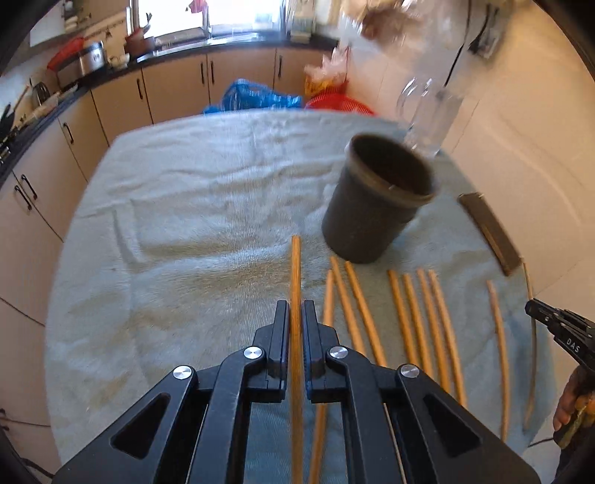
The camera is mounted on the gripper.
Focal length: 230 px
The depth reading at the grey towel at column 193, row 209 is 9.2 in.
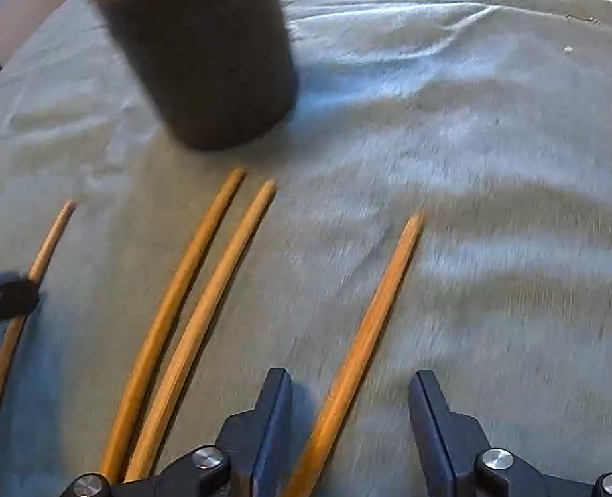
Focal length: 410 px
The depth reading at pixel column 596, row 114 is 6.4 in.
